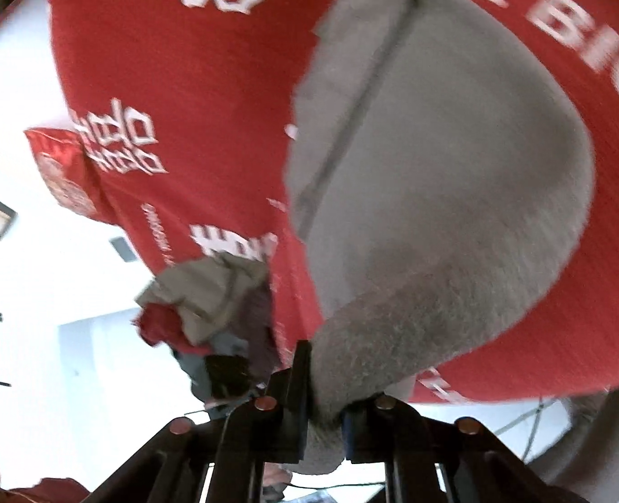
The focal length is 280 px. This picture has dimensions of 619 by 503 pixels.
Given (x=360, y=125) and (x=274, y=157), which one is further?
(x=274, y=157)

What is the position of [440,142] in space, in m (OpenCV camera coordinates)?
(0.076, -0.066, 0.143)

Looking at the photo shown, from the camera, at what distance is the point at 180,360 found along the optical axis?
39.17 inches

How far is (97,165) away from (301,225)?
609 millimetres

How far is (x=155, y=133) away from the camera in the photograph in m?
0.493

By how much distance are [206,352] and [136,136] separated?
79.2 cm

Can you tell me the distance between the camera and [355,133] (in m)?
0.224

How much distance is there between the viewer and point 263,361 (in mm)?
998

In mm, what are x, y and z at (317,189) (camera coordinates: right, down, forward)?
(9, -77, 341)

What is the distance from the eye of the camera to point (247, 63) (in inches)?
14.32

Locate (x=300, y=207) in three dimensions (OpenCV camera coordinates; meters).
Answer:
(-0.014, -0.069, 0.429)

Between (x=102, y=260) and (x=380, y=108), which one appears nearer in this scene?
(x=380, y=108)

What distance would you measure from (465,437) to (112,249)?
1.737 meters

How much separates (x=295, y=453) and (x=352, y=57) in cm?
28.7

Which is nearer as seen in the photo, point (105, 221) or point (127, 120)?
point (127, 120)

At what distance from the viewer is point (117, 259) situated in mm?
1391

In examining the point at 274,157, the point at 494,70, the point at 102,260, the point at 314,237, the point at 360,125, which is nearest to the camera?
the point at 494,70

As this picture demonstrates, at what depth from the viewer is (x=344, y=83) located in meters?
0.237

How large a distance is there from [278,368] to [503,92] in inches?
42.07

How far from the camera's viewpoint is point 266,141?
0.523 m

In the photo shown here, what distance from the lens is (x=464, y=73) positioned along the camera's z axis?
0.359 ft

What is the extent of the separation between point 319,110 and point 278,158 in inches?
10.57

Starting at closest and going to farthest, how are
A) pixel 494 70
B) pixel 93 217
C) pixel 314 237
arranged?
pixel 494 70, pixel 314 237, pixel 93 217
